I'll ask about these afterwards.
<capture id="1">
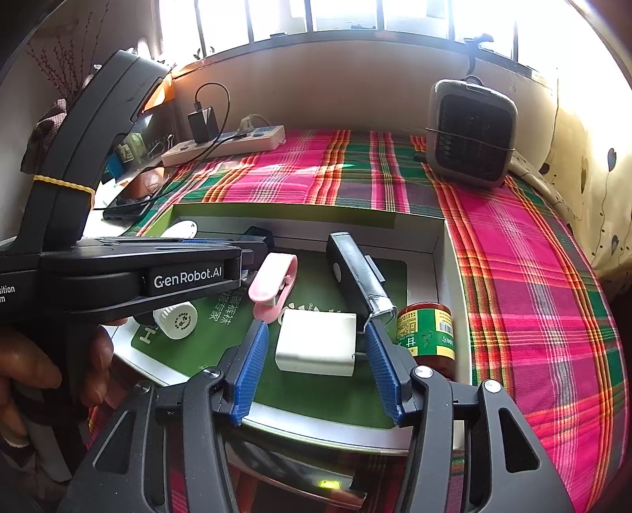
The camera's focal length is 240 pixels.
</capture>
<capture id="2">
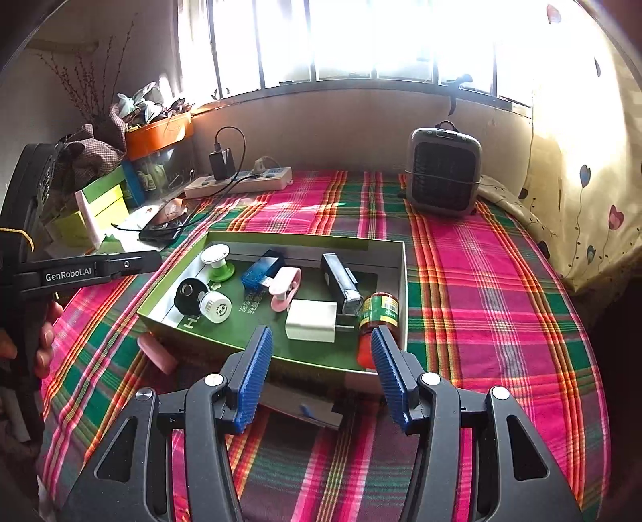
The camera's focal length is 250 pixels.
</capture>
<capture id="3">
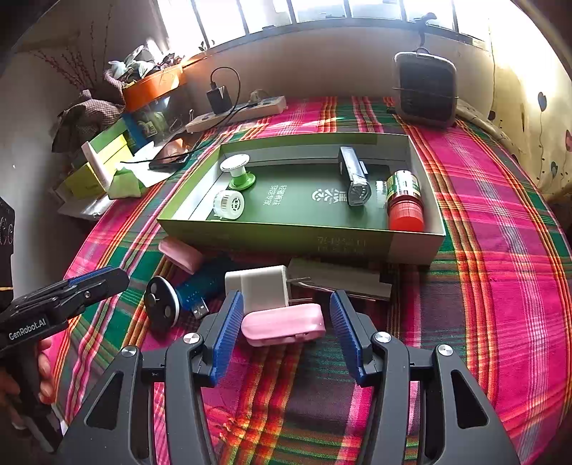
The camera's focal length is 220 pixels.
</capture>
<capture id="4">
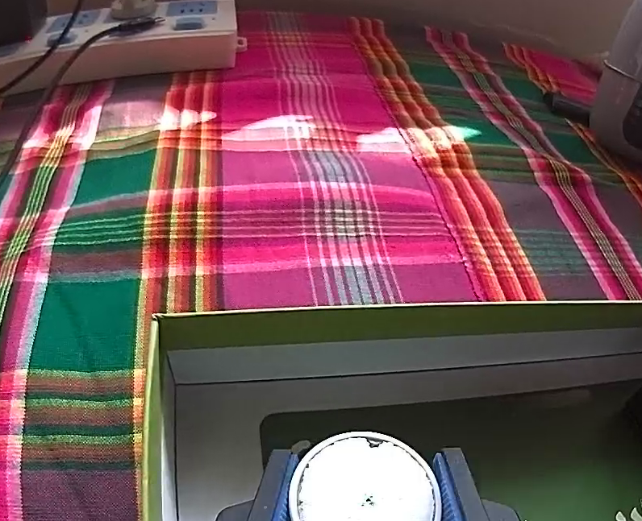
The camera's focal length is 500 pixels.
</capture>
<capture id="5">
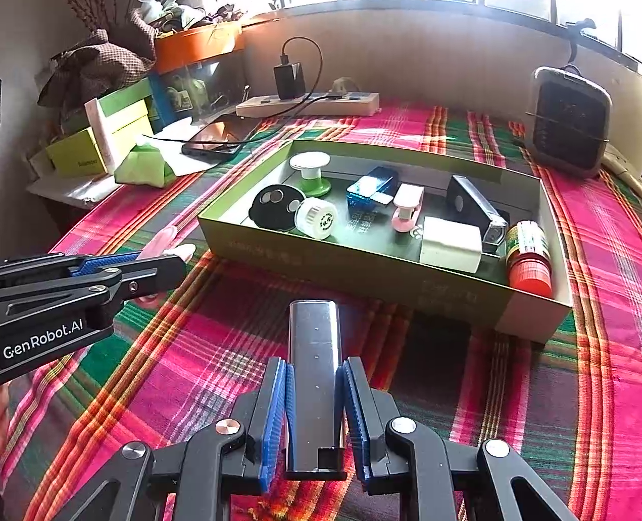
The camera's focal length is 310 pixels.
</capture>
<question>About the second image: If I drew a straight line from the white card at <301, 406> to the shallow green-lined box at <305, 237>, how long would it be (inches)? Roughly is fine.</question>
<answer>7 inches</answer>
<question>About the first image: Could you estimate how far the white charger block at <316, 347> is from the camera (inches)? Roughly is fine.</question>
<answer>5 inches</answer>
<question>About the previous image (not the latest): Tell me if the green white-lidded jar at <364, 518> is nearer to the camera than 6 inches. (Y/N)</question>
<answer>Y</answer>
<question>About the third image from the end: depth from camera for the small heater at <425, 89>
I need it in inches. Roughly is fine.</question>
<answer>9 inches</answer>
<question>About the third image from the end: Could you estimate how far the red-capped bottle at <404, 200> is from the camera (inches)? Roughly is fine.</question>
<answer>6 inches</answer>
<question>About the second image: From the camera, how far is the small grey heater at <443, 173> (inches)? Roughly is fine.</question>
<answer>12 inches</answer>
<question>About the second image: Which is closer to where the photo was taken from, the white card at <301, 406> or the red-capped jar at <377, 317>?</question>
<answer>the white card</answer>
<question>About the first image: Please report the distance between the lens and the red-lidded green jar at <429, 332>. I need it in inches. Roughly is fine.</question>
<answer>4 inches</answer>
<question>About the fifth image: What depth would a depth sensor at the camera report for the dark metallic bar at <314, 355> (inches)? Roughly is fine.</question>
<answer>5 inches</answer>
